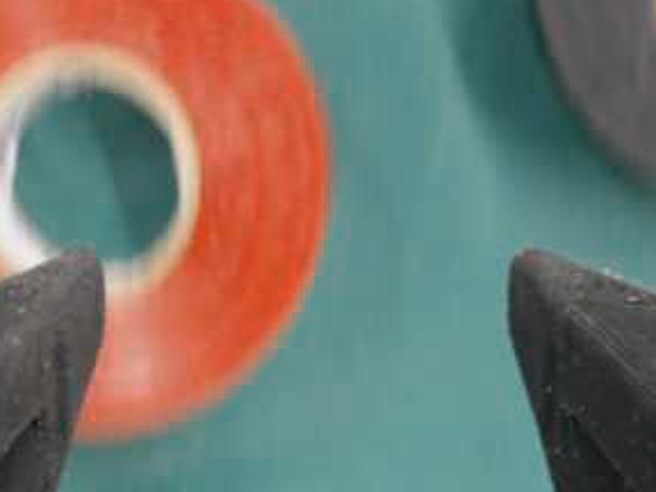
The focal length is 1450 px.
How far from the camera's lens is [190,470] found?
23.7cm

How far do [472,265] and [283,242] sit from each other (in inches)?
1.35

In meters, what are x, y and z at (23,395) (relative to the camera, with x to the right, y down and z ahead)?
(-0.029, 0.014, 0.137)

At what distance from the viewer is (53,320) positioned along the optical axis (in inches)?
5.68

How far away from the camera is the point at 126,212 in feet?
0.766

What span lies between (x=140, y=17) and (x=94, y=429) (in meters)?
0.062

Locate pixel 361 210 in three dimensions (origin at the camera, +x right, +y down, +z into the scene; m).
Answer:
(0.005, -0.006, 0.232)

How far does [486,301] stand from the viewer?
0.232 meters

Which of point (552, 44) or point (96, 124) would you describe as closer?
point (552, 44)

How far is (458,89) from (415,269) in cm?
2.9

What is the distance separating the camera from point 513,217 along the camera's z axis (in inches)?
9.10

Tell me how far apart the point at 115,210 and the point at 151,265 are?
2.1cm

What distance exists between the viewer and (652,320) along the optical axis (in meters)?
0.132

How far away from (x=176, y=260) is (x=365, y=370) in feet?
0.126

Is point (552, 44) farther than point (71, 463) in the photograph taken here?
No

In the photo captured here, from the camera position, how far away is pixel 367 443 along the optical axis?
235mm

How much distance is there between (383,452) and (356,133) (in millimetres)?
52

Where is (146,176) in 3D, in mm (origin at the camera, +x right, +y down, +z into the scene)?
(-29, -11, 233)

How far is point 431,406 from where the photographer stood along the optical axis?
234 mm

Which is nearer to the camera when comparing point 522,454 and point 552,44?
point 552,44

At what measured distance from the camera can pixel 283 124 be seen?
213mm
